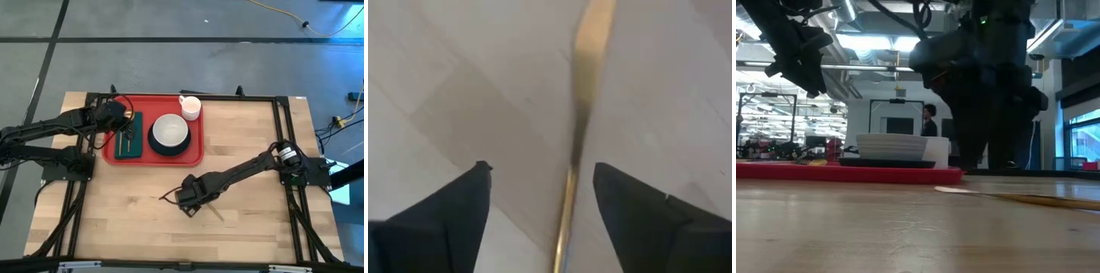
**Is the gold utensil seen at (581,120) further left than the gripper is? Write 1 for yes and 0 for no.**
0

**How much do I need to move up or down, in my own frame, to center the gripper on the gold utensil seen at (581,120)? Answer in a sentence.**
In the eye-in-hand camera, the up/down gap between the gripper's aim and the gold utensil seen at (581,120) is 1.7 centimetres up.

